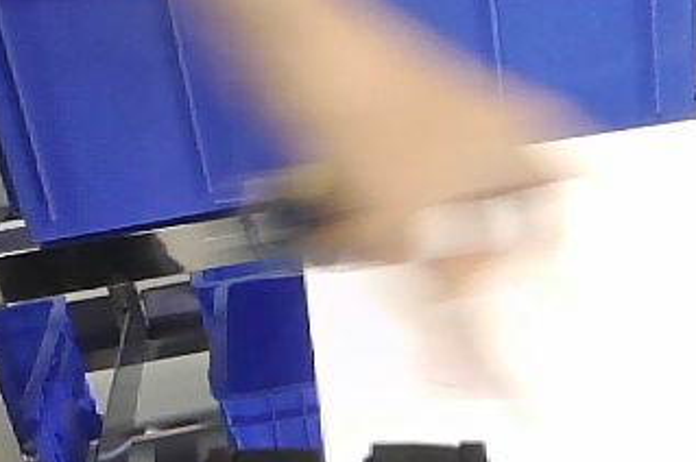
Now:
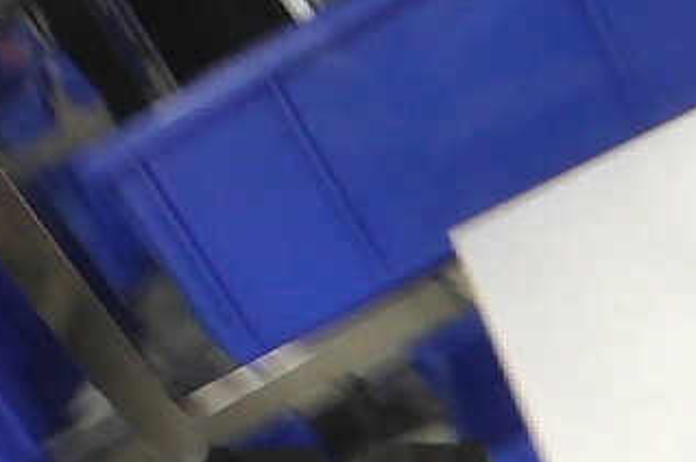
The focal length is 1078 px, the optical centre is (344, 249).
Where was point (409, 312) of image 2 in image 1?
[222, 243]
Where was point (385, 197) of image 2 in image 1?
[235, 123]
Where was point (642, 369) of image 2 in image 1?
[437, 363]
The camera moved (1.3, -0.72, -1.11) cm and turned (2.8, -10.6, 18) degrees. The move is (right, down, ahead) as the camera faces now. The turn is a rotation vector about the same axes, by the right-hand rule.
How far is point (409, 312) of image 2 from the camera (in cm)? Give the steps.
Same point in image 1: (222, 243)
Lens distortion: small
Corrected for the turn = (222, 243) rotated by (-2.8, 10.6, -18) degrees = (431, 302)
Disparity in x = 431 − 409 = 22 px
Pixels from centre = 431 − 344 = 87 px
Depth = (focal length × move right − pixels from centre × move ahead) ÷ disparity = (1078 × 1.3 − 87 × (-1.11)) ÷ 22 = (1401.4 − (-96.57)) ÷ 22 = 1497.97 ÷ 22 = 68.1 cm
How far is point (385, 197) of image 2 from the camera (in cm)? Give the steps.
Same point in image 1: (235, 123)
Lens distortion: small
Corrected for the turn = (235, 123) rotated by (-2.8, 10.6, -18) degrees = (407, 184)
Disparity in x = 407 − 385 = 22 px
Pixels from centre = 407 − 344 = 63 px
Depth = (focal length × move right − pixels from centre × move ahead) ÷ disparity = (1078 × 1.3 − 63 × (-1.11)) ÷ 22 = (1401.4 − (-69.93)) ÷ 22 = 1471.33 ÷ 22 = 66.9 cm
